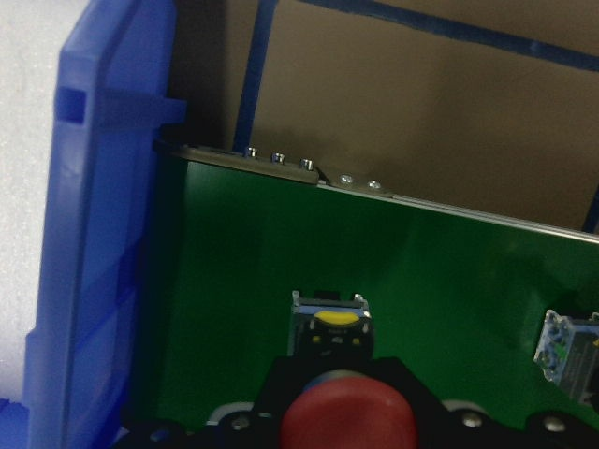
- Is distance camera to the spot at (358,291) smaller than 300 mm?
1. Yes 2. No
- 1
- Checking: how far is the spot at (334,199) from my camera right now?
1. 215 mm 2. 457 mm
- 1
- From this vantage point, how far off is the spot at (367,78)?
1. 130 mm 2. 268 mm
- 2
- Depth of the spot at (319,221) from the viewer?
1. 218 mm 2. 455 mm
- 1
